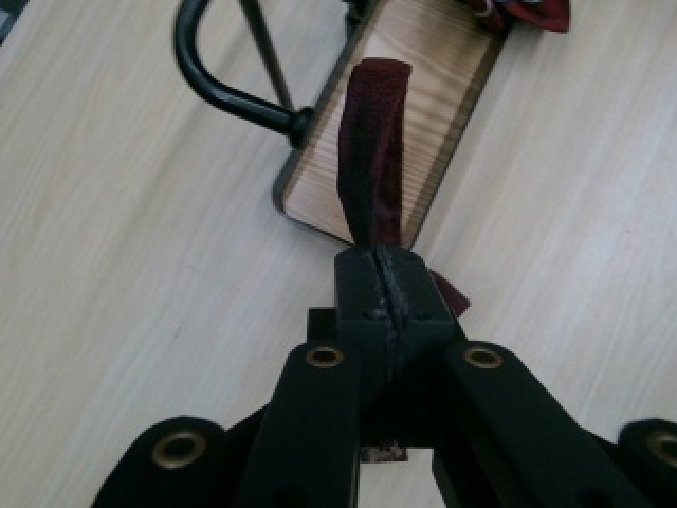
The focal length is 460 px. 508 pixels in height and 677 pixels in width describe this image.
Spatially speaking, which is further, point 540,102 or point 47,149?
point 47,149

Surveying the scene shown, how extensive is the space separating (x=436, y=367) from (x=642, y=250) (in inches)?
11.25

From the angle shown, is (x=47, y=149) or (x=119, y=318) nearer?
(x=119, y=318)

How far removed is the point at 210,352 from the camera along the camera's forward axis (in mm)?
315

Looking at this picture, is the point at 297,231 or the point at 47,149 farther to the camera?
the point at 47,149

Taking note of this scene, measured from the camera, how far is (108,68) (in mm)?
357

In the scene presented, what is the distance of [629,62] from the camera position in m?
0.32

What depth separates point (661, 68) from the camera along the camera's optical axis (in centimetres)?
31.7

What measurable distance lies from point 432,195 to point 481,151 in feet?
0.16

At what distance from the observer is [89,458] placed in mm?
313

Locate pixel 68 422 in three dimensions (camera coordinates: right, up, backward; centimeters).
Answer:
(-18.9, -11.8, -31.8)

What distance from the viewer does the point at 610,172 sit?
12.18 inches

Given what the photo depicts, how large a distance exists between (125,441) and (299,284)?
0.16 m

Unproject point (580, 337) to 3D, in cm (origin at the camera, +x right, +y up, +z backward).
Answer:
(15.6, -5.4, -29.5)

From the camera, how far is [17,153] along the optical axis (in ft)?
1.16

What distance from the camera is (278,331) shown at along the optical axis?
1.026 feet

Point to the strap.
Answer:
(373, 149)

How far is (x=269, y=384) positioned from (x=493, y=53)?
10.86 inches
